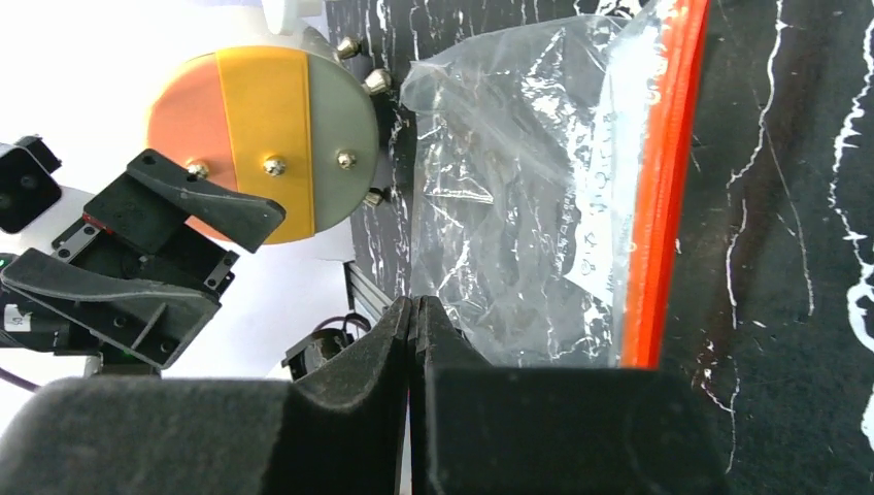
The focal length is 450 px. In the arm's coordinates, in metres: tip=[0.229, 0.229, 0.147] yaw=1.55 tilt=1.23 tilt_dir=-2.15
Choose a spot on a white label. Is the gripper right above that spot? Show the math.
White label: pixel (17, 322)
Where the gripper would land: (634, 261)
Error right in the image ≈ -0.240 m
Error up in the image ≈ -0.086 m
Image right, in the arm's axes = (cos(yaw), sin(yaw)) = (cos(1.55), sin(1.55)) = (0.021, 1.000)
Image up, in the arm's axes = (-sin(yaw), cos(yaw)) = (-1.000, 0.021)
Move = error right × image right + error up × image up = -0.240 × (0.021, 1.000) + (-0.086) × (-1.000, 0.021) = (0.081, -0.242) m
New position = tip + move = (0.229, 0.229) + (0.081, -0.242) = (0.310, -0.013) m
Distance to move = √(0.081² + (-0.242)²) = 0.255 m
Lined up (within 0.02 m)? 0.255 ≥ 0.02, so no
